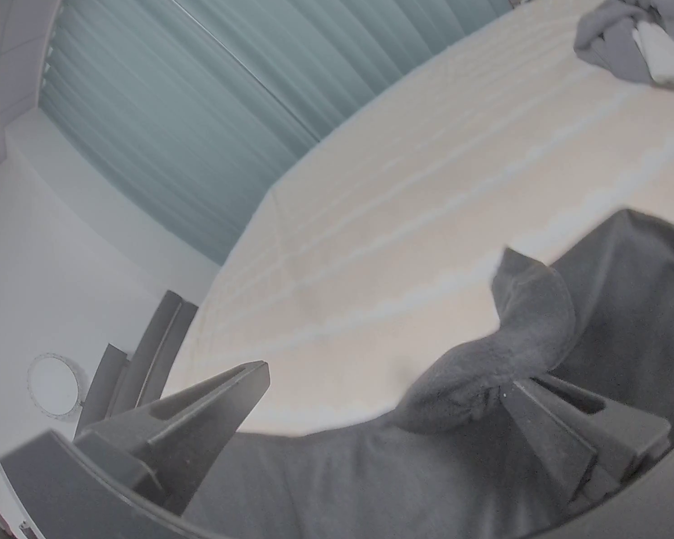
- depth of the spot at [577, 196]
Use centimetres.
= 9.8
- As seen in the photo, which lies farther from the camera: the spot at [244, 137] or the spot at [548, 215]?
= spot at [244, 137]
- is the spot at [432, 210] further away than 30 centimetres from cam
Answer yes or no.
= No
